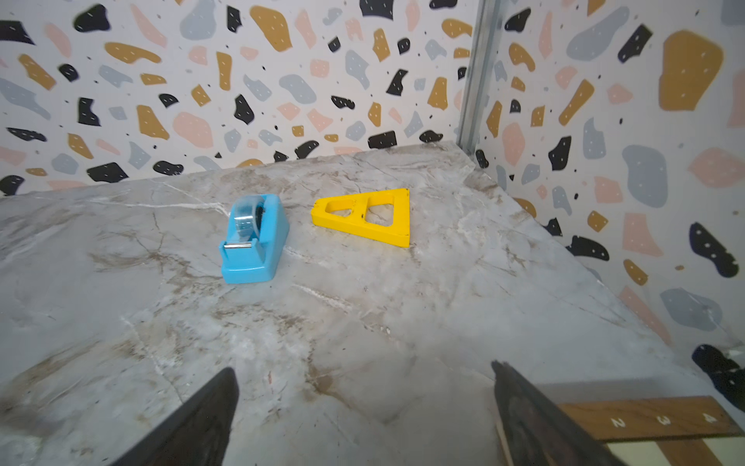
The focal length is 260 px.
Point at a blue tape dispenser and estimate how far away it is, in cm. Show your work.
Position in the image: (252, 246)
Opposite edges: (239, 283), (268, 194)
Size in the image = sqrt((268 - 239)^2 + (283 - 194)^2) = 94 px
Physical size: about 9.9 cm
Distance = focal length * physical size / size in the image = 260 * 9.9 / 94 = 27.4 cm
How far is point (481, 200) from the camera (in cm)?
36.1
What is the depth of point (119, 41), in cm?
37.1
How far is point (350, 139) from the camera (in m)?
0.502
